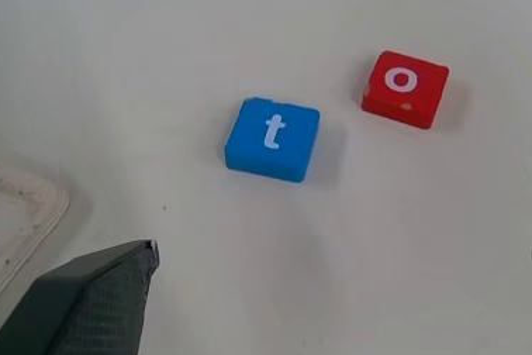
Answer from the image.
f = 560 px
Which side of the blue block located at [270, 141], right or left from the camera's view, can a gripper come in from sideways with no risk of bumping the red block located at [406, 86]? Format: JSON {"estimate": "left"}
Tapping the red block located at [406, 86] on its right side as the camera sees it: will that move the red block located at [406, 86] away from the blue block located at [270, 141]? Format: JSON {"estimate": "no"}
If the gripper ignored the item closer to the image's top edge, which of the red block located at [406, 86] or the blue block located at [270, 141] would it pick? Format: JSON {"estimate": "the blue block"}
